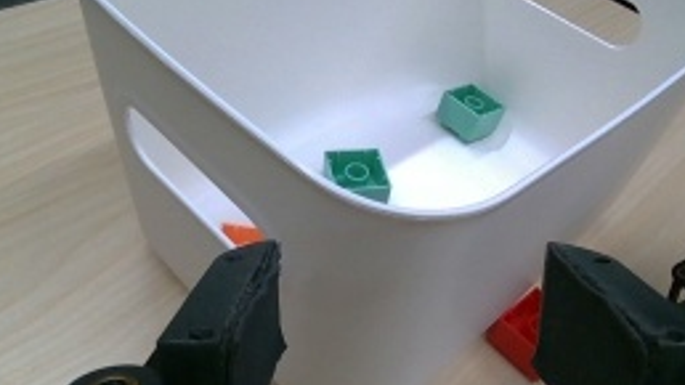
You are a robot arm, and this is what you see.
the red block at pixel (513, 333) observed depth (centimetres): 27.2
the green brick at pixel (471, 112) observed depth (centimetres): 36.3
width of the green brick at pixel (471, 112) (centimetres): 4.0
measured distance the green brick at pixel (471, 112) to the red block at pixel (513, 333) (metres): 0.157
